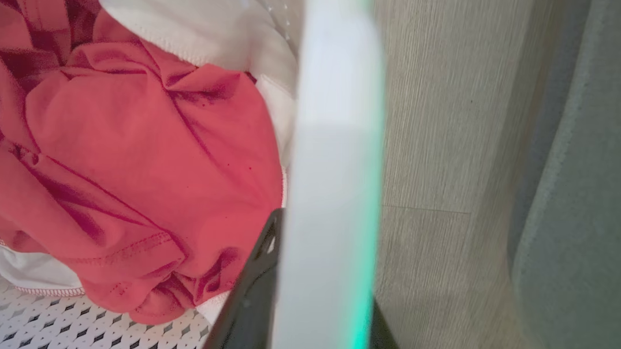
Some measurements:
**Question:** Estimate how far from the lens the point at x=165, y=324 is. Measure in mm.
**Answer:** 202 millimetres.

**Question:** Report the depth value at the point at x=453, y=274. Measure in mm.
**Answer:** 349 millimetres.

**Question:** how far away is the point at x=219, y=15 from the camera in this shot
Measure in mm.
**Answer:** 145 millimetres.

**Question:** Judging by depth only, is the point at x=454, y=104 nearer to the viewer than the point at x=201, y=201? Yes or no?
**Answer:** No.

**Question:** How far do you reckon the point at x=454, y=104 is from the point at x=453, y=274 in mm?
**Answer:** 199 millimetres.

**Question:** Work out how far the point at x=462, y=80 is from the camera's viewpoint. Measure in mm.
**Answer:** 293 millimetres.

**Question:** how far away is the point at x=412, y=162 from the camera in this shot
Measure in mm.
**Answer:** 321 millimetres.

